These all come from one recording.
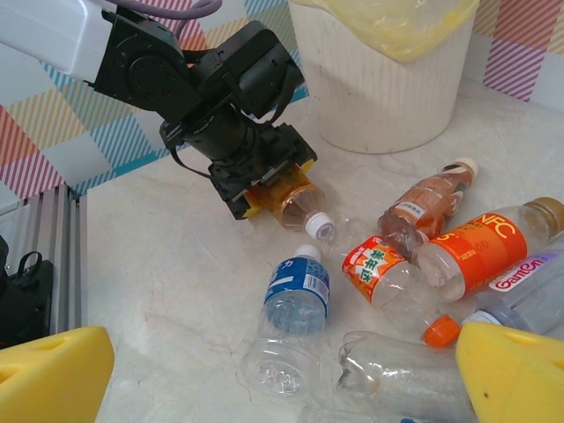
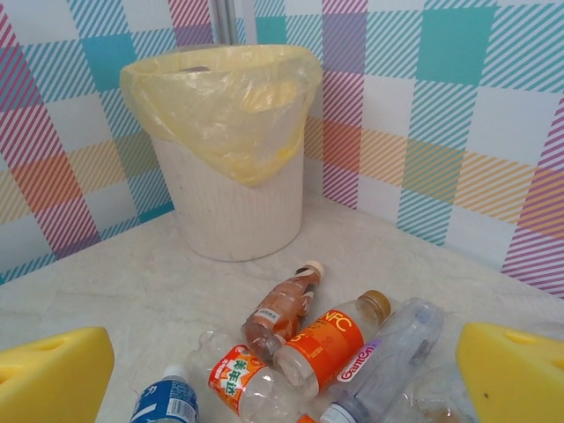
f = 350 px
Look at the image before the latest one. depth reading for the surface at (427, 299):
304 millimetres
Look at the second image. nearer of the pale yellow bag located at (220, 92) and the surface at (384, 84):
The pale yellow bag located at (220, 92)
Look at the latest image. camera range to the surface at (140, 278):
552 millimetres
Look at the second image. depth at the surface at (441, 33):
445 millimetres
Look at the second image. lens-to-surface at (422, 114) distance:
506 millimetres
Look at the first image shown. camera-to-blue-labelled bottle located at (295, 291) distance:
310 millimetres
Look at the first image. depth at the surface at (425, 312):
299 millimetres
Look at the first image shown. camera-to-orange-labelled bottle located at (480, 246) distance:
306 millimetres
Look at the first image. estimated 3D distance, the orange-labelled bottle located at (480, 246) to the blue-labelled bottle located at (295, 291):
169 millimetres
